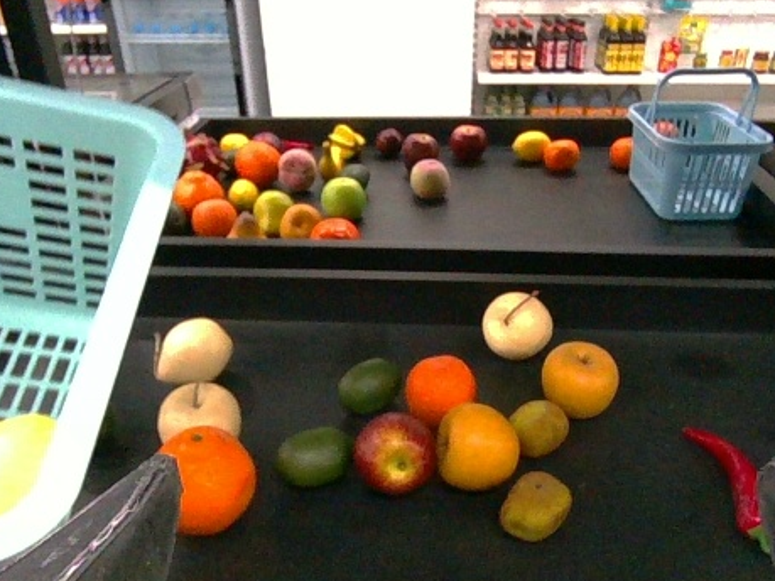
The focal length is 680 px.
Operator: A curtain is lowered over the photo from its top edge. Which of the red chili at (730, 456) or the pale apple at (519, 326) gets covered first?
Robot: The pale apple
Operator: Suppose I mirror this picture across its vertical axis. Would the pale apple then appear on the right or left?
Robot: Left
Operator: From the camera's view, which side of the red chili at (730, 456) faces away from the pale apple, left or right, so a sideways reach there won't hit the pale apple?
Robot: Right
